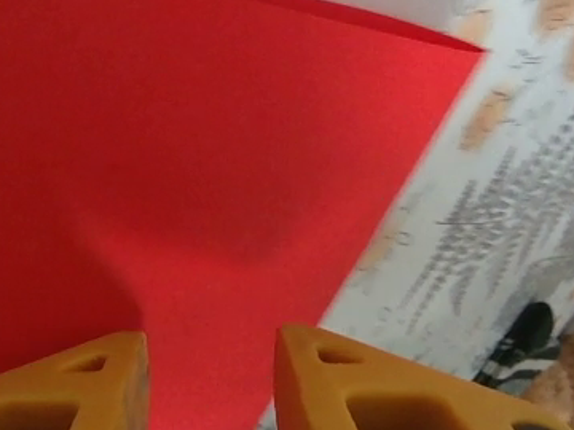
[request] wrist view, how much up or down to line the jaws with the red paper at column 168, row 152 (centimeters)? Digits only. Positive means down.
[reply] -3.1
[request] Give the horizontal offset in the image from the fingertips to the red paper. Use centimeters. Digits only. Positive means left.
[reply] 0.6
